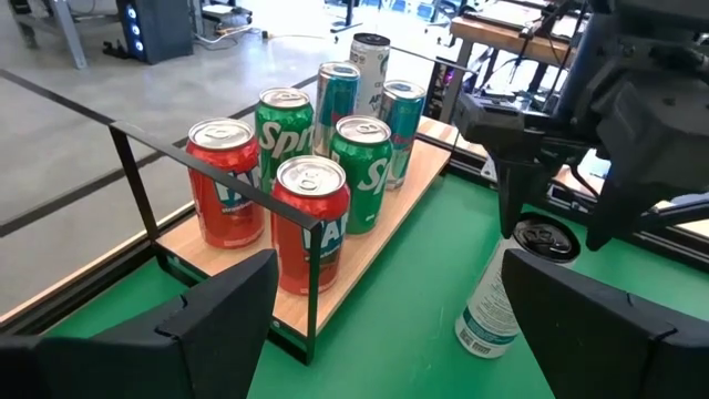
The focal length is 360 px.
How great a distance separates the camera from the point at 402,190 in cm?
51.3

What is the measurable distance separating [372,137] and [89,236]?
5.514ft

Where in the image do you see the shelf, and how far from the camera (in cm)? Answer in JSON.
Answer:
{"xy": [371, 239], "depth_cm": 42.2}

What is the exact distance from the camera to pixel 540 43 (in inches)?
67.23

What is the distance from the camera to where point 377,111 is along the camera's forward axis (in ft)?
1.765

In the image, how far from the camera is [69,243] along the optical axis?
58.78 inches

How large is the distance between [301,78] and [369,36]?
3.154 m

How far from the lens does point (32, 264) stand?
138.6 cm

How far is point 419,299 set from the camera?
42.5 centimetres

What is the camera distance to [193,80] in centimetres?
307.2

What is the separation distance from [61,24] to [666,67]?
12.704 ft

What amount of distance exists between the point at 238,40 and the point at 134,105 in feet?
6.545

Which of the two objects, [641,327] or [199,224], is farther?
[199,224]

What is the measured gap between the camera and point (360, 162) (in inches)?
13.74

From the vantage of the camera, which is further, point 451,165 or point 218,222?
point 451,165

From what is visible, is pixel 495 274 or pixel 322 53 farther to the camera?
pixel 322 53

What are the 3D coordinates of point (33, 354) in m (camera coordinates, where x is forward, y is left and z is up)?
(0.035, 0.032, -0.015)

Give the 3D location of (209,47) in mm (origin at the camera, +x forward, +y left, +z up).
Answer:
(3845, 1599, 1682)
